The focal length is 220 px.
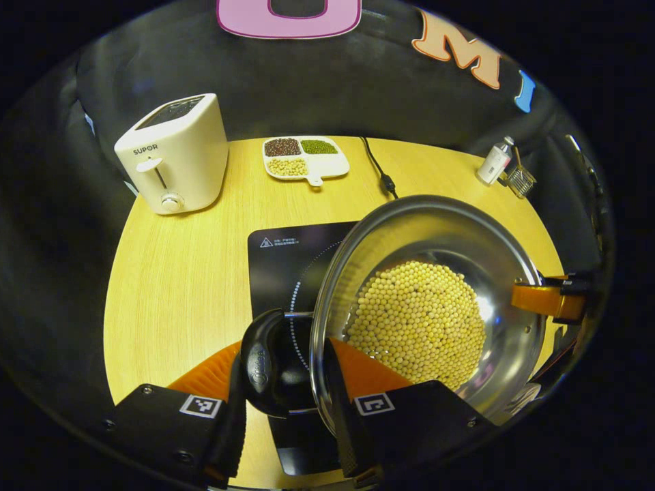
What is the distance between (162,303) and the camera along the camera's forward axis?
0.198m

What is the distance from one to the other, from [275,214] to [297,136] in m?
0.253

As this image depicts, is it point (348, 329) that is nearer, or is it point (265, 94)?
point (348, 329)

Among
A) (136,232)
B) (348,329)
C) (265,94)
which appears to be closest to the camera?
(348,329)

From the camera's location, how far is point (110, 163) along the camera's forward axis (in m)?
0.290

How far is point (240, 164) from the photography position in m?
0.367

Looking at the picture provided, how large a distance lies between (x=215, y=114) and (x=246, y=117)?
0.124m

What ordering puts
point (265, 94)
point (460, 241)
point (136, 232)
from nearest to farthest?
point (460, 241), point (136, 232), point (265, 94)

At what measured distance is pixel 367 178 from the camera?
39.3cm

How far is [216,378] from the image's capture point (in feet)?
0.258

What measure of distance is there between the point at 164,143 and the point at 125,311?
0.793 feet

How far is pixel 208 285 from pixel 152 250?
0.112 meters

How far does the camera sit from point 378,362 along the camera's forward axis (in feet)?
0.343

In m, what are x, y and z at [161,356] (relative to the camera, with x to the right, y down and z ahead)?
(-0.179, 0.146, 0.161)

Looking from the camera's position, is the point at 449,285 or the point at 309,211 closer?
the point at 449,285

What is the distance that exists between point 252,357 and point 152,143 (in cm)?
25.7

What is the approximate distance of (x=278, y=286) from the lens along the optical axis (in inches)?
7.77

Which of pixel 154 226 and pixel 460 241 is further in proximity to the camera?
pixel 154 226

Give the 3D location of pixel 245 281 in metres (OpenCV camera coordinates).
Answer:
(-0.097, 0.049, 0.242)

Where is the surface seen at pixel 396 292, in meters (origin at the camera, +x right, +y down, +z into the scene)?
(0.070, 0.052, 0.206)

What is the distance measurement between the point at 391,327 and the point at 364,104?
486 mm

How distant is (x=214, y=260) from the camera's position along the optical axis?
24.9 centimetres

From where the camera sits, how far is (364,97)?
37.3 cm
